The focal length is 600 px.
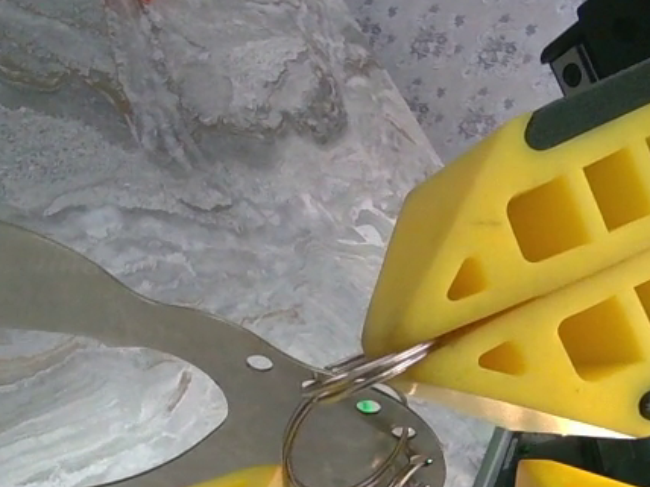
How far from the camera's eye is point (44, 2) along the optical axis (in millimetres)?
351

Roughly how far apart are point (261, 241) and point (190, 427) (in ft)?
0.447

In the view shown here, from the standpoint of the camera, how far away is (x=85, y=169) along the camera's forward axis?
31.8 centimetres

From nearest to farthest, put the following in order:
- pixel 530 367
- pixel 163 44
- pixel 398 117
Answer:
pixel 530 367
pixel 163 44
pixel 398 117

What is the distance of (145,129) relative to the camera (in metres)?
0.361

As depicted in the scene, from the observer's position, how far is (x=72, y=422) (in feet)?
0.832

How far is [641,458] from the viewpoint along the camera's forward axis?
40.1cm

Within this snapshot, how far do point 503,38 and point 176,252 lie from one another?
51.8 cm

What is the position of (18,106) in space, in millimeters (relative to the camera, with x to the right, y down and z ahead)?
(-147, -66, 307)

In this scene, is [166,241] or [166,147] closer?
[166,241]

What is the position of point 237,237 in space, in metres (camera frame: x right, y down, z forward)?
(-0.053, -0.003, 0.376)

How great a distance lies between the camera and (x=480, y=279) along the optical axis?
0.084 meters

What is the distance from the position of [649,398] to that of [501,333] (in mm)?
24

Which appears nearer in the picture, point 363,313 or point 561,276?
point 561,276

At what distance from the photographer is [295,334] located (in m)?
0.374

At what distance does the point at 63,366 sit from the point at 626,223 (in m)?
0.242

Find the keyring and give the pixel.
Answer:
(290, 437)

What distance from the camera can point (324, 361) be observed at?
381mm
